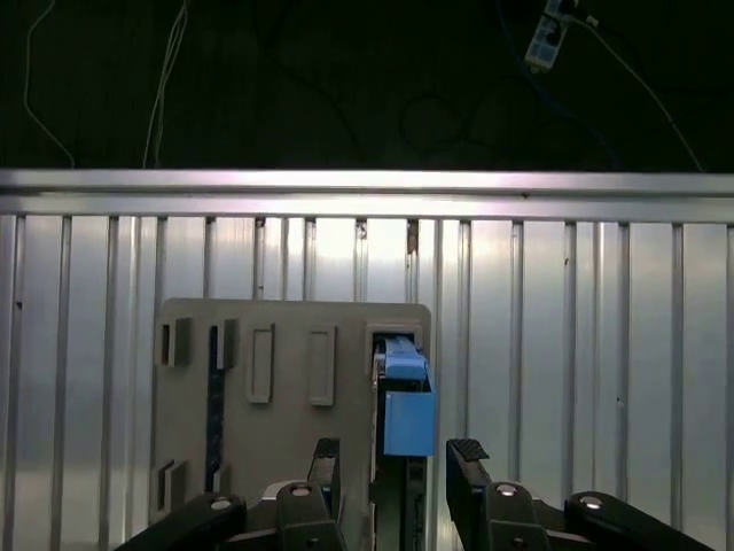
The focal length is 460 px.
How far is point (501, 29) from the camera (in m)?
1.187
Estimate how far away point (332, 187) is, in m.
0.357
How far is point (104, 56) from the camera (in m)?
1.268
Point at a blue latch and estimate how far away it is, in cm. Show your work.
Location: (408, 408)
Endpoints: (385, 397), (434, 395)
Span in pixels = √((434 − 385)² + (397 − 395)²) = 49 px
True span ≈ 2.1 cm
Depth = focal length × true span / span in pixels = 460 × 2.1 / 49 = 19.7 cm
